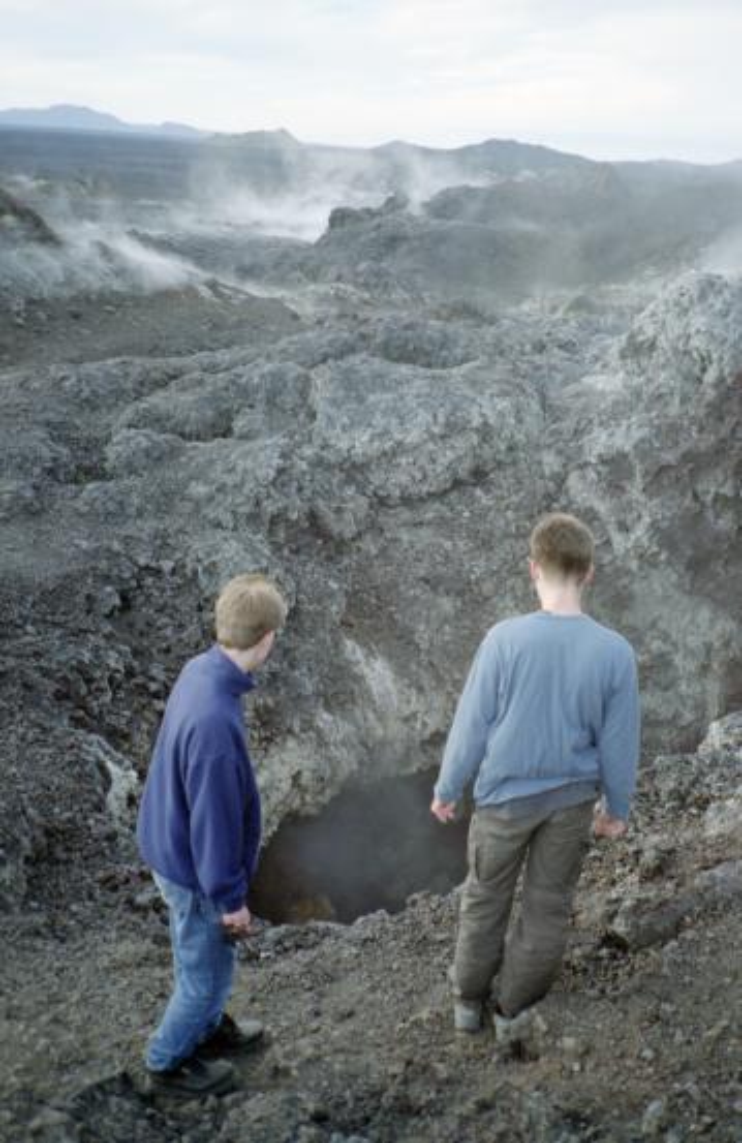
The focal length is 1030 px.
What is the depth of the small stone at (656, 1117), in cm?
370.7
